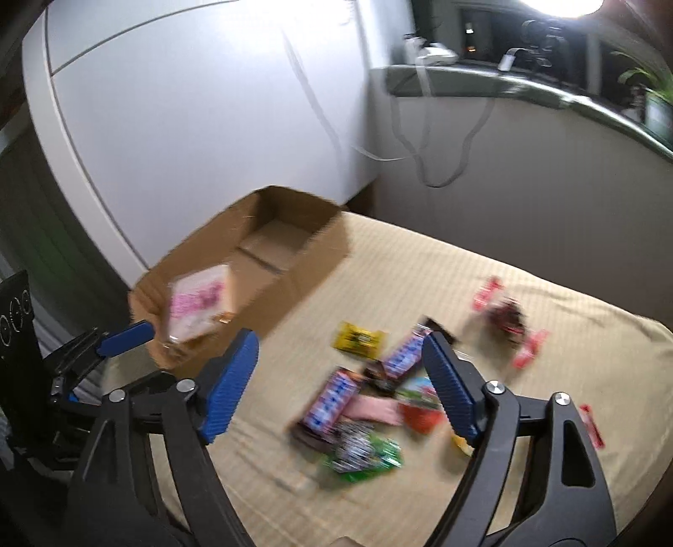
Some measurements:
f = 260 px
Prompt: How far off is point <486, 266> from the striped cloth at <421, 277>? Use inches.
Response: 3.3

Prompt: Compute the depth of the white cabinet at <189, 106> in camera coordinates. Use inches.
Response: 10.9

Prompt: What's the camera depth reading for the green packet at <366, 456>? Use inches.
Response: 5.8

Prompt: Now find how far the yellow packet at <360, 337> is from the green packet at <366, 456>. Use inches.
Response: 4.3

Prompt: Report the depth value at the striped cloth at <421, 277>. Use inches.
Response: 11.0

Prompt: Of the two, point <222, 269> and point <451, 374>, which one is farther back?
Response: point <222, 269>

